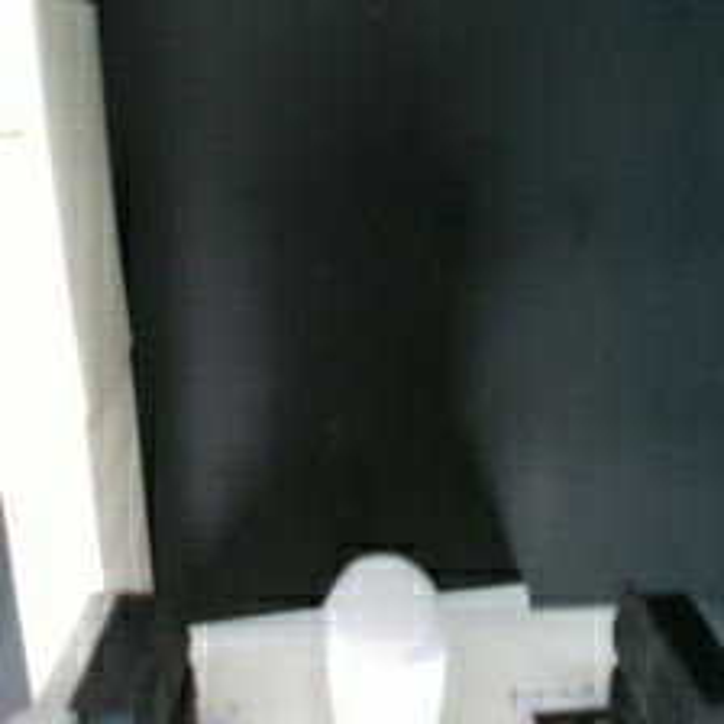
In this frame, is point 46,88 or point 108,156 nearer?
point 46,88

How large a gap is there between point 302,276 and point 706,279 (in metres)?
0.122

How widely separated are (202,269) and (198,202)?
0.011 meters

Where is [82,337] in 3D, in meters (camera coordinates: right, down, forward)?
(-0.065, -0.002, 0.117)

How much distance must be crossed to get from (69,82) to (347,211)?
0.069 meters

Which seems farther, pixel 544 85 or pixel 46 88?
pixel 544 85

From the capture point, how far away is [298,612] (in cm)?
16.4

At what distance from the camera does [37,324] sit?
112 millimetres

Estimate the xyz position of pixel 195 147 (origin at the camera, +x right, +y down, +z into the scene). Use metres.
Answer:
(-0.046, -0.032, 0.137)

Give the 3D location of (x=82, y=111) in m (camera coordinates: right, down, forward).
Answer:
(-0.068, -0.033, 0.122)

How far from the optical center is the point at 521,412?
15.8 cm

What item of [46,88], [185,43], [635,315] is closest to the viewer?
[46,88]

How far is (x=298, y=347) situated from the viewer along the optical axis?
14.9 centimetres

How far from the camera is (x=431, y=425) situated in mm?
157

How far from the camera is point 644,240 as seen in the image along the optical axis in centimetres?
15.2

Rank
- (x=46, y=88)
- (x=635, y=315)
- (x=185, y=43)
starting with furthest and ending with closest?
1. (x=635, y=315)
2. (x=185, y=43)
3. (x=46, y=88)

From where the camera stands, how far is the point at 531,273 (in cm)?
15.1

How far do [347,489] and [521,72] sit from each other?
0.085 m

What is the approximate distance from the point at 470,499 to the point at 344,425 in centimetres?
4.3

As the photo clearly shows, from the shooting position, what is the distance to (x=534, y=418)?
159 millimetres

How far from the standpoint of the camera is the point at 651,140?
5.77 inches

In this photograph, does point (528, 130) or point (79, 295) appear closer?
point (79, 295)

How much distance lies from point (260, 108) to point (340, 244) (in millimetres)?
30
